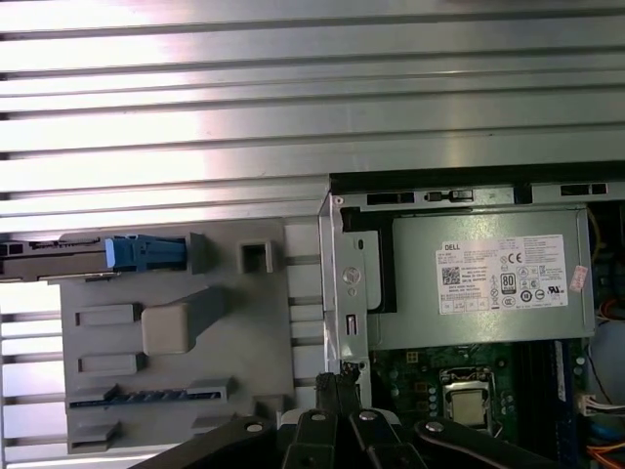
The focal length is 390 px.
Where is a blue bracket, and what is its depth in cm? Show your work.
Location: (140, 253)
Edge pixels: (145, 235), (145, 270)
Size in the image = 270 - 235 = 35 px
True size ≈ 2.3 cm
Distance = focal length × true size / size in the image = 390 × 2.3 / 35 = 25.6 cm
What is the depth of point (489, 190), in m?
0.216
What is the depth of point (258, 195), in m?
0.382
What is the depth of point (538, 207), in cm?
22.4
